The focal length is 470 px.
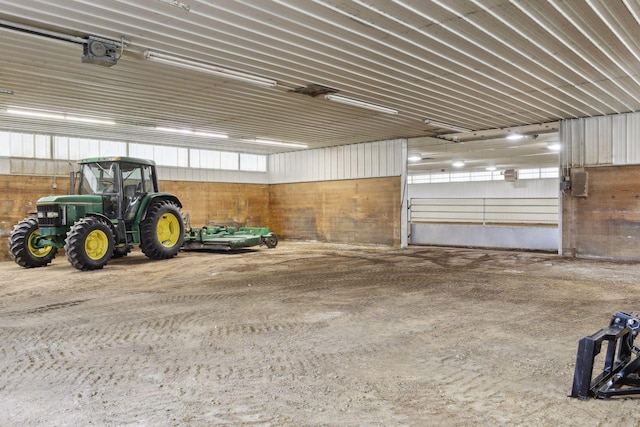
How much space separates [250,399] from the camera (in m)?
3.39

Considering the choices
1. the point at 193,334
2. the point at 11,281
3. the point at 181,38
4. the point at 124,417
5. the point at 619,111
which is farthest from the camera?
the point at 619,111

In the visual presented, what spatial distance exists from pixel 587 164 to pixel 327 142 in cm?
834

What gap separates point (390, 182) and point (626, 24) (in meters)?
10.1

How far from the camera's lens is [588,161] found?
12.5 m

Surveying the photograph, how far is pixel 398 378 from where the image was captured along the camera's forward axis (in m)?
3.80

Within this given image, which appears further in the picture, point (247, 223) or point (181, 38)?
point (247, 223)

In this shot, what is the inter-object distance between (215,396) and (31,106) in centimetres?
1017

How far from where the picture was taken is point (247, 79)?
28.6ft

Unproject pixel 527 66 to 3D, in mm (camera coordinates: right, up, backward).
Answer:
(3641, 2579, -8281)

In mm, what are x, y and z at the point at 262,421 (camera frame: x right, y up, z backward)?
(-372, -1346, -3055)

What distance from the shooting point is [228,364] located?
13.6 ft

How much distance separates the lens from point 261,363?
13.7 feet

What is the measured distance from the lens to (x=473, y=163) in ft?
81.3

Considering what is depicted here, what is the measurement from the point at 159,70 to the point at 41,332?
4.90 meters

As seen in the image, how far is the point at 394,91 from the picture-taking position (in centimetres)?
990

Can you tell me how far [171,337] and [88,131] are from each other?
37.2 feet

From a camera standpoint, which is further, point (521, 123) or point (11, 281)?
point (521, 123)

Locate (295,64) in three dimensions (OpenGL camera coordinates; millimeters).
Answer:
(-420, 2553, -8086)

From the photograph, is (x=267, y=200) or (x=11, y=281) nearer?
(x=11, y=281)

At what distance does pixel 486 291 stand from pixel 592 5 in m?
4.34

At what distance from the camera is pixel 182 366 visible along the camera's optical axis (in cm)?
410

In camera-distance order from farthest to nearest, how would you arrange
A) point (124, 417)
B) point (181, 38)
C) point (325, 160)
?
point (325, 160) > point (181, 38) > point (124, 417)
